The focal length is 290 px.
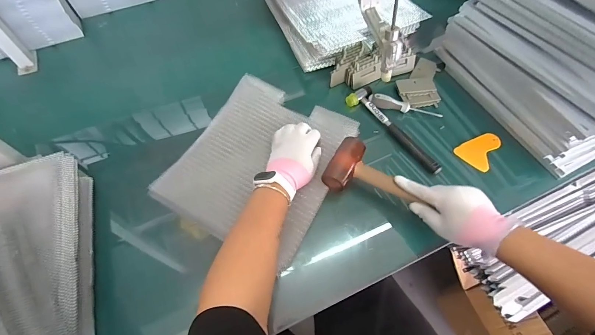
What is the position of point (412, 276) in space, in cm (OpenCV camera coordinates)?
(45.5, 42.9, 116.3)

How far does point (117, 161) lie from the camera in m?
0.910

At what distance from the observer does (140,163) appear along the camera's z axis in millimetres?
954

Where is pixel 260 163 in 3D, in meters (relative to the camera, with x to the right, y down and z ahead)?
(-0.070, -0.007, 0.555)

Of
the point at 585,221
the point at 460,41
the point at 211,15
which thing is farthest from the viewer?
the point at 211,15

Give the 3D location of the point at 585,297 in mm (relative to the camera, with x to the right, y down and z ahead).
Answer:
(330, 149, 337)

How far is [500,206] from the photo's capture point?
0.687 meters

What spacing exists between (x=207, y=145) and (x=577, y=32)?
25.11 inches

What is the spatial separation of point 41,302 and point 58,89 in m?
0.647

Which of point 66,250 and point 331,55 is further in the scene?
point 331,55

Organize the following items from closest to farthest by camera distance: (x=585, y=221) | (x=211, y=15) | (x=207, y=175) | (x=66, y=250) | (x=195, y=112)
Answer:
(x=66, y=250), (x=207, y=175), (x=585, y=221), (x=211, y=15), (x=195, y=112)

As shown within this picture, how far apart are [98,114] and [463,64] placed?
39.06 inches

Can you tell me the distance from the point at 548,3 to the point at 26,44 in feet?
3.387

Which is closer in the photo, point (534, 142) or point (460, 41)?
point (534, 142)

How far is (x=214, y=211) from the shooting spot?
500mm

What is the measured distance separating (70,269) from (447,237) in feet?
1.847

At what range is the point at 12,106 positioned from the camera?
69.5 centimetres

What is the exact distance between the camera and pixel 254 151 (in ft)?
1.865

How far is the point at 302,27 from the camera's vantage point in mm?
657

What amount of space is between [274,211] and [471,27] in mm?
535

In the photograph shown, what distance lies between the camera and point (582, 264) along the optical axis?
35.1 cm

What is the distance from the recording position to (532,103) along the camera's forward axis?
0.540 metres

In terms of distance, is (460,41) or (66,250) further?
(460,41)
